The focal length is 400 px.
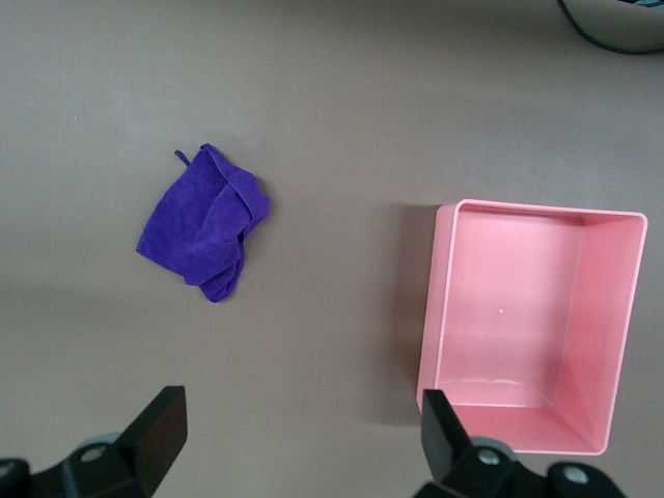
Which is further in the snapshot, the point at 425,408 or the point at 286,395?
the point at 286,395

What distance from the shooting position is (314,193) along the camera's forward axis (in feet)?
1.820

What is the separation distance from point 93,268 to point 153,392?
19.8cm

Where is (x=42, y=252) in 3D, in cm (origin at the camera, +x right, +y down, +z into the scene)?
(-40.1, 0.3, 54.5)

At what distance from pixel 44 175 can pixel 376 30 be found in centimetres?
48.3

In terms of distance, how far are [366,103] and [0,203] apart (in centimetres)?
51.0

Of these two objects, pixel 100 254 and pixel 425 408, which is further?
pixel 100 254

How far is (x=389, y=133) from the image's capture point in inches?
21.60

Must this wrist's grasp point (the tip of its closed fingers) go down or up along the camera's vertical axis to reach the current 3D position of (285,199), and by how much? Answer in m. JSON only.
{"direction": "up", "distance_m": 0.130}

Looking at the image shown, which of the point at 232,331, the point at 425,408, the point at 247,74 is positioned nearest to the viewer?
the point at 425,408

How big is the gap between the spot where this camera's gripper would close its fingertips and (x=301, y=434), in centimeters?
49.2

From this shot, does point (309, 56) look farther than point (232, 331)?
No

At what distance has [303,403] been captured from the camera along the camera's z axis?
0.596 meters

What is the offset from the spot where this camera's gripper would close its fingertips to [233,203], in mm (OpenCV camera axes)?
(-117, -119, 345)

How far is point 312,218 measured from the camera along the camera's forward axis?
560 millimetres

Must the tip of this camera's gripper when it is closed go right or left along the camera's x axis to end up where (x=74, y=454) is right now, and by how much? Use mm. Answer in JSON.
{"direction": "left", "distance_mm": 57}

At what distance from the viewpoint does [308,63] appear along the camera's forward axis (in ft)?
1.740

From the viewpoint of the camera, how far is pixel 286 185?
55.1 cm

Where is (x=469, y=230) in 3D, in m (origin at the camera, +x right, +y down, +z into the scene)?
(0.192, -0.028, 0.572)

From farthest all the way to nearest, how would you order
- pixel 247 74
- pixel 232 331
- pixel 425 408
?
pixel 232 331 > pixel 247 74 > pixel 425 408

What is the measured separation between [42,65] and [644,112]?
32.26 inches

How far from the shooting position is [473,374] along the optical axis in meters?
0.602

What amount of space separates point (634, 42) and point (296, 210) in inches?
20.47

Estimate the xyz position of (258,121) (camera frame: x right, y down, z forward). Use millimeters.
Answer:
(-102, -173, 538)

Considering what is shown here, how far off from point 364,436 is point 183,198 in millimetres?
436

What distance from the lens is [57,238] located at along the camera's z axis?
0.544 meters

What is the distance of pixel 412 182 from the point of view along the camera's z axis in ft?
1.836
